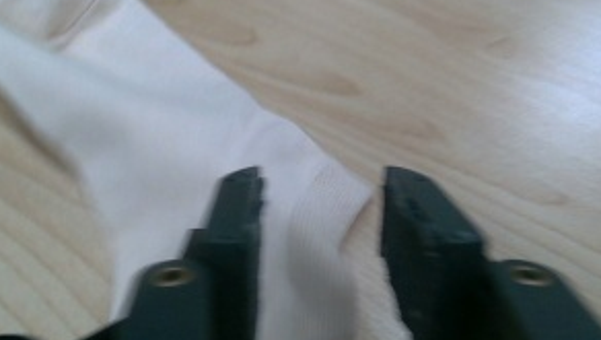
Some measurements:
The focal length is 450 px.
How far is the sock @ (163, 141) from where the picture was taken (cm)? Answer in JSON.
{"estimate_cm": 14.3}

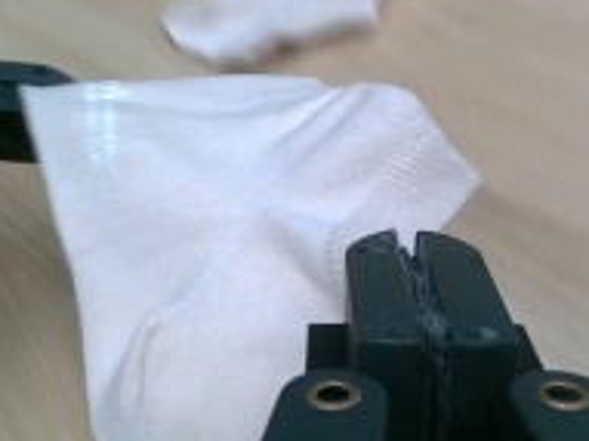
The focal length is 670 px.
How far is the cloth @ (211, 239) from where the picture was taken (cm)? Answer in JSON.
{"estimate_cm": 12.8}

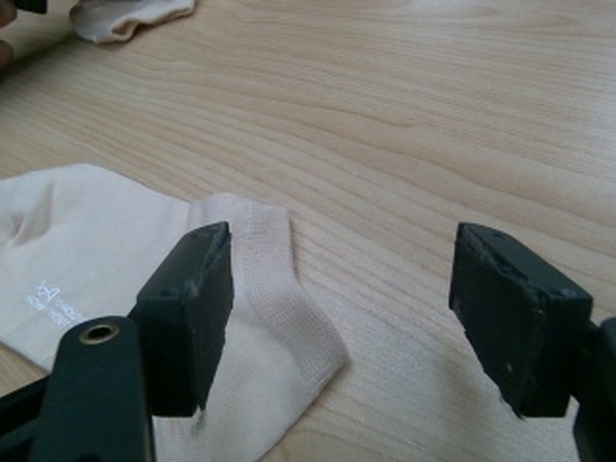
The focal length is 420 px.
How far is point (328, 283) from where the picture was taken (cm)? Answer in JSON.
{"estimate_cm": 14.5}

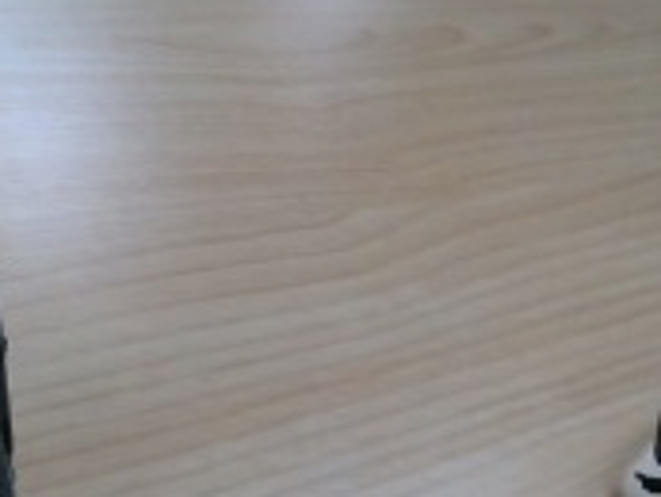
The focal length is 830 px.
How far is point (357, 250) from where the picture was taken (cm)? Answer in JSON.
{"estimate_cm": 21.6}

